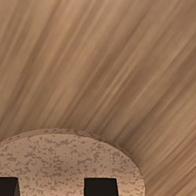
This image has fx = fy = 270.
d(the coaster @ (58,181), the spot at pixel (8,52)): 8 centimetres.
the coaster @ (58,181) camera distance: 15 centimetres.
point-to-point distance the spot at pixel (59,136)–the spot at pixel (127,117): 3 centimetres.
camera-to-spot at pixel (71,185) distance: 16 centimetres.
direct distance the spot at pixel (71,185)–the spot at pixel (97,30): 9 centimetres.
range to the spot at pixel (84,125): 14 centimetres.
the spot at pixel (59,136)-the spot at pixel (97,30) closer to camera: The spot at pixel (97,30).
